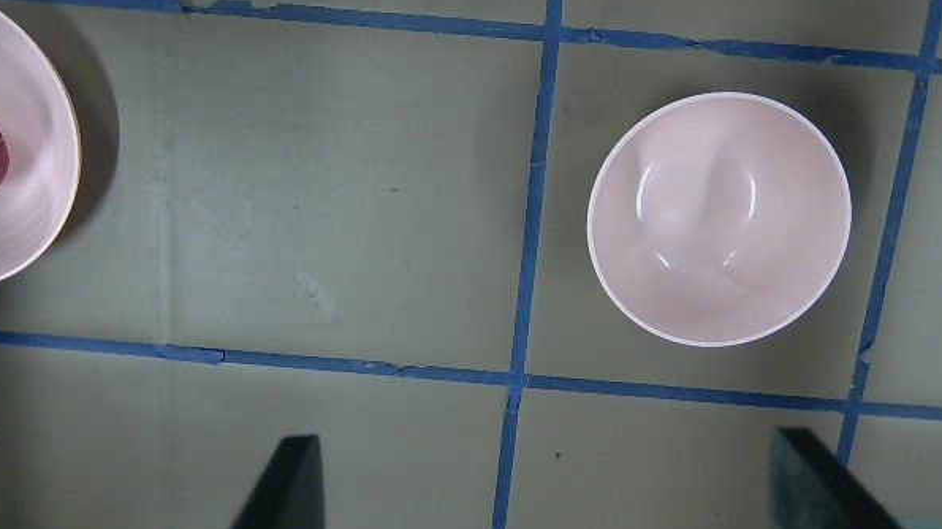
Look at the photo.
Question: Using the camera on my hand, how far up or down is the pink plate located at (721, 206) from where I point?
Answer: 13 millimeters up.

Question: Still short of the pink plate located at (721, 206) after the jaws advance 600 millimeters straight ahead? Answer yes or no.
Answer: No.

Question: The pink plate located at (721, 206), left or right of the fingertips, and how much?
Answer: 141 millimeters right.

